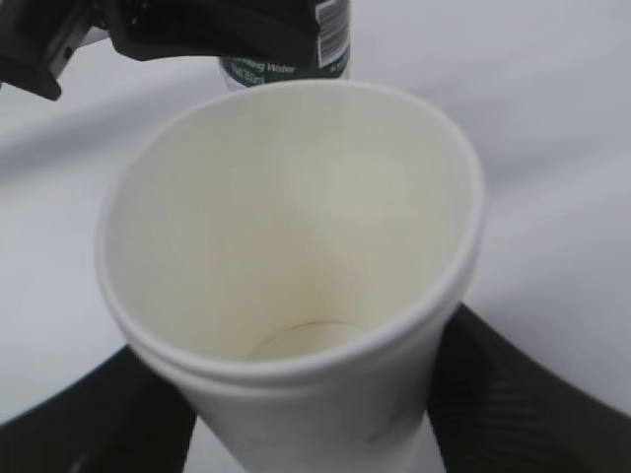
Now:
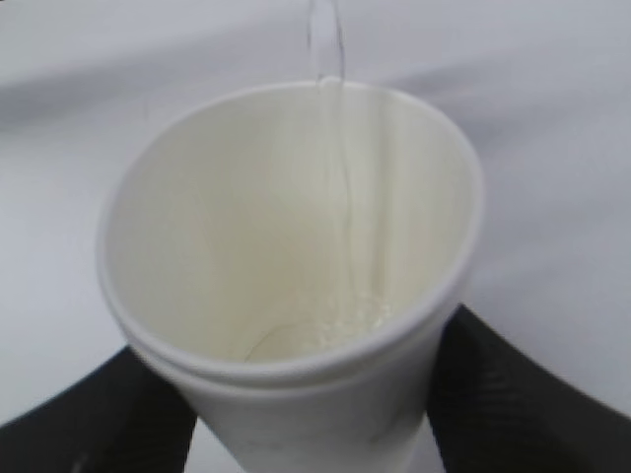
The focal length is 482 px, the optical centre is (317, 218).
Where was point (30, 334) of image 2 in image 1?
[101, 323]
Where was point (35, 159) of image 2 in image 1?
[87, 182]
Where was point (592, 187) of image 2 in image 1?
[609, 134]
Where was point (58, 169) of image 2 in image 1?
[108, 188]
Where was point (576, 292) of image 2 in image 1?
[608, 222]
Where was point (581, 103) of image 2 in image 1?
[588, 66]
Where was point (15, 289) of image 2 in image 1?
[83, 288]
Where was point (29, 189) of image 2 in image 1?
[84, 207]
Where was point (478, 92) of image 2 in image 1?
[488, 71]
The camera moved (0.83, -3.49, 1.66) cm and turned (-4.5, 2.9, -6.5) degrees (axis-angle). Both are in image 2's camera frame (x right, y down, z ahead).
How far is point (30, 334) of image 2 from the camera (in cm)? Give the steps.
In image 1: (101, 323)
Lens distortion: small
Corrected for the turn = (101, 323) rotated by (4.5, -2.9, 6.5) degrees = (65, 259)
Shift in y = 259 - 334 = -75 px
Pixels from centre = 259 - 218 = 41 px
Depth = (focal length × move down - pixels from centre × move ahead) / shift = (482 × (-3.49) - 41 × 1.66) / (-75) = (-1682.18 - 68.06) / (-75) = -1750.24 / (-75) = 23.3 cm
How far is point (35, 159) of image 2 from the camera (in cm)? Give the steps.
In image 1: (87, 182)
Lens distortion: small
Corrected for the turn = (87, 182) rotated by (4.5, -2.9, 6.5) degrees = (62, 114)
Shift in y = 114 - 159 = -45 px
Pixels from centre = 114 - 218 = -104 px
Depth = (focal length × move down - pixels from centre × move ahead) / shift = (482 × (-3.49) - (-104) × 1.66) / (-45) = (-1682.18 - (-172.64)) / (-45) = -1509.54 / (-45) = 33.5 cm
